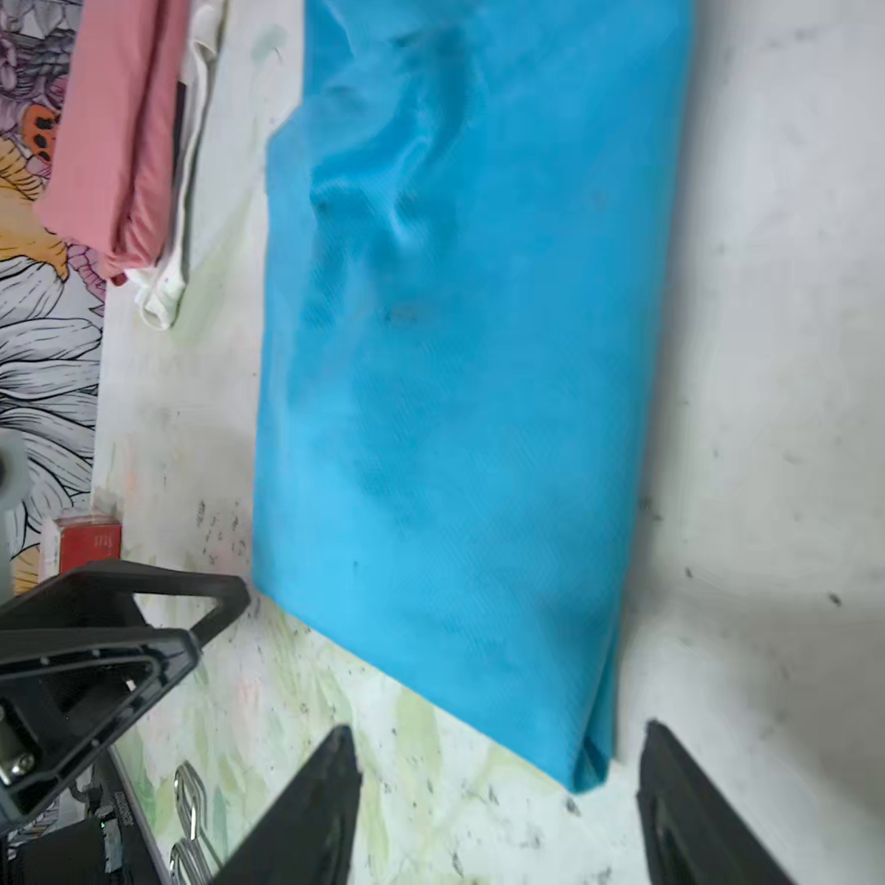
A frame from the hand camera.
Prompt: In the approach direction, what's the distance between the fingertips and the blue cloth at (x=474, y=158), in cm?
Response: 9.6 centimetres from the fingertips.

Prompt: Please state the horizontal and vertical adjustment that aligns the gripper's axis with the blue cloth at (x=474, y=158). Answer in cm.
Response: Move the gripper 0.8 centimetres left and 9.7 centimetres up.

